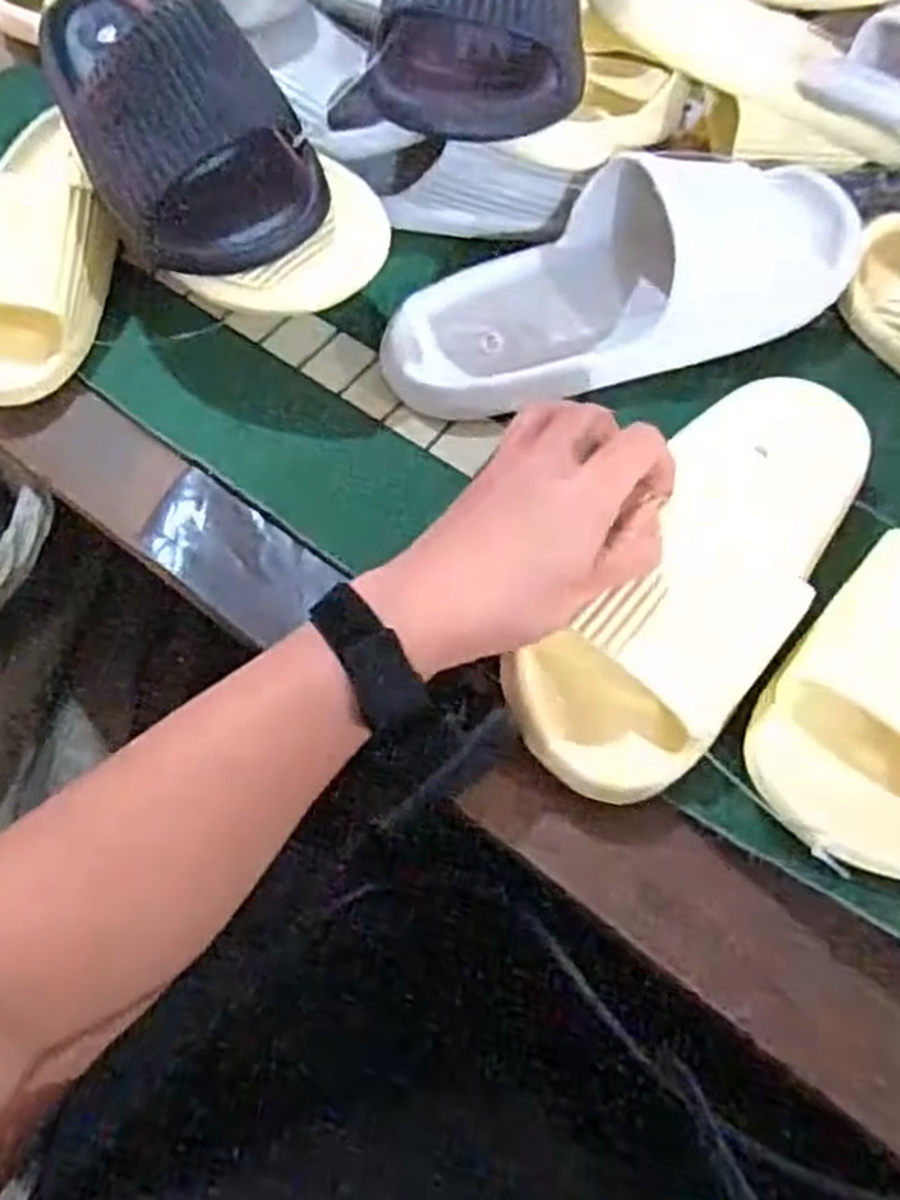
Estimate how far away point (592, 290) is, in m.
0.463
